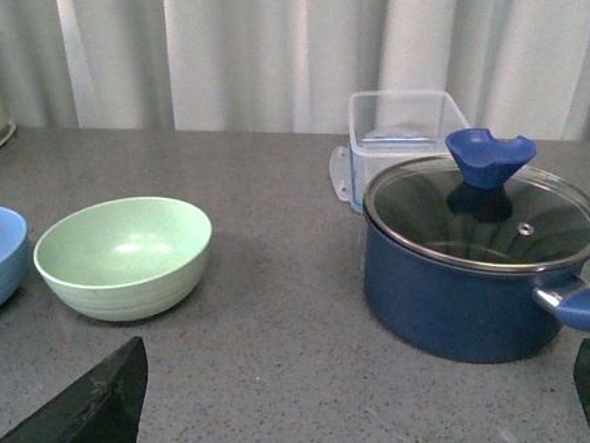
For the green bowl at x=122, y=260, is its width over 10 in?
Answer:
No.
